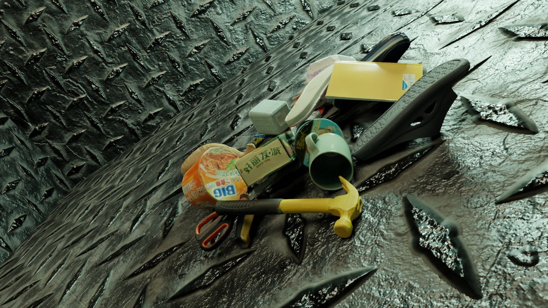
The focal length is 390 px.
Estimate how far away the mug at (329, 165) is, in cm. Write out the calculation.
Opposite edges: (329, 132), (329, 190)
Actual span parallel to the image plane ≈ 11.4 cm
Apparent span = 190 − 132 = 58 px
Distance = focal length × actual span ÷ apparent span = 390 × 11.4 ÷ 58 = 76.7 cm
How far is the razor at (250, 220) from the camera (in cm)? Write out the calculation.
Opposite edges: (264, 181), (245, 248)
Actual span parallel to the image plane ≈ 14.9 cm
Apparent span = √((264 − 245)² + (248 − 181)²) = 70 px
Distance = focal length × actual span ÷ apparent span = 390 × 14.9 ÷ 70 = 83.0 cm
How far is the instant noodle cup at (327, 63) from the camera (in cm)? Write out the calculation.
Opposite edges: (304, 82), (355, 59)
Actual span parallel to the image plane ≈ 16.8 cm
Apparent span = √((355 − 304)² + (82 − 59)²) = 56 px
Distance = focal length × actual span ÷ apparent span = 390 × 16.8 ÷ 56 = 117.0 cm
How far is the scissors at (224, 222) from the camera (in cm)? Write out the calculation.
Opposite edges: (200, 247), (280, 173)
Actual span parallel to the image plane ≈ 22.4 cm
Apparent span = √((280 − 200)² + (247 − 173)²) = 109 px
Distance = focal length × actual span ÷ apparent span = 390 × 22.4 ÷ 109 = 80.1 cm
